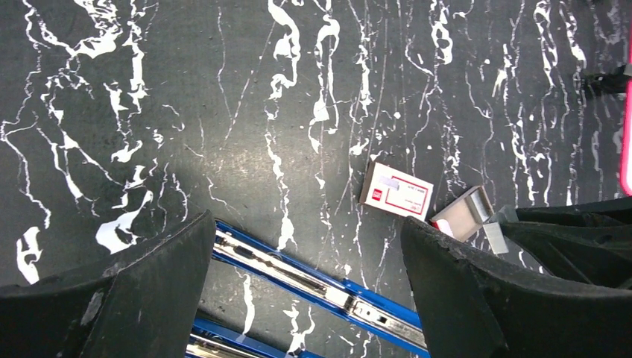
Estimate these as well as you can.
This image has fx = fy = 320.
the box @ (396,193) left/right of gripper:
Right
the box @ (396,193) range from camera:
11.8 inches
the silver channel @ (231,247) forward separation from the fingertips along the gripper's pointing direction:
1.2 inches
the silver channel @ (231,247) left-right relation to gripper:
Left
